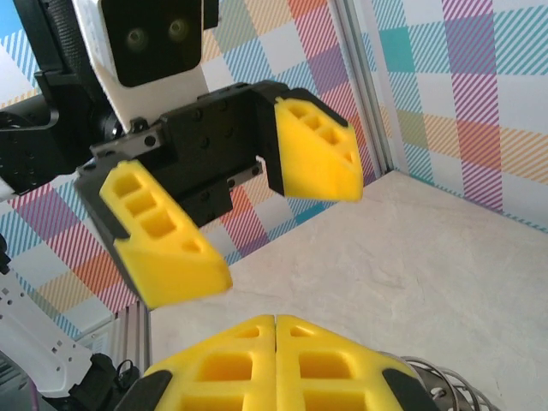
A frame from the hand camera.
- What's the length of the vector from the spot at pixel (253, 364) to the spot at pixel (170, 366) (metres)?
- 0.016 m
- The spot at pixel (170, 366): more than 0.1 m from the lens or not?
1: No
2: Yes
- 1
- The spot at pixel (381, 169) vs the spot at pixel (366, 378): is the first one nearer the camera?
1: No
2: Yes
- 1
